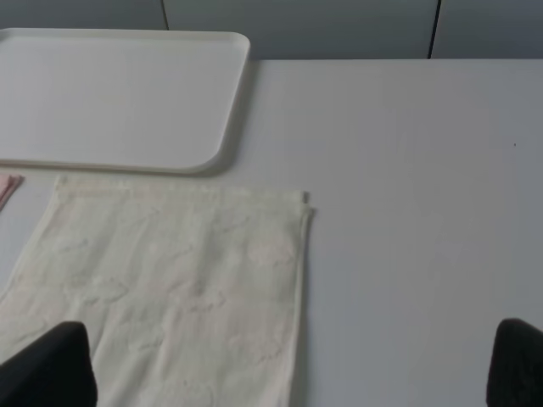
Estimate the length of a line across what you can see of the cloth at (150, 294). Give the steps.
Real size: about 24.8 cm
Edge pixels: (10, 281), (300, 309)
Apparent size = sqrt((300 - 10)^2 + (309 - 281)^2) = 291 px
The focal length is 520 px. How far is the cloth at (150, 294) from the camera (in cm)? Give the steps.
Depth = focal length * real size / apparent size = 520 * 24.8 / 291 = 44.3 cm
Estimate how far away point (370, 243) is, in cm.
45.4
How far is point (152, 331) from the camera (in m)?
0.405
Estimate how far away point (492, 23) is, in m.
0.673
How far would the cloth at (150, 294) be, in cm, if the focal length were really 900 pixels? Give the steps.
Depth = focal length * real size / apparent size = 900 * 24.8 / 291 = 76.7 cm
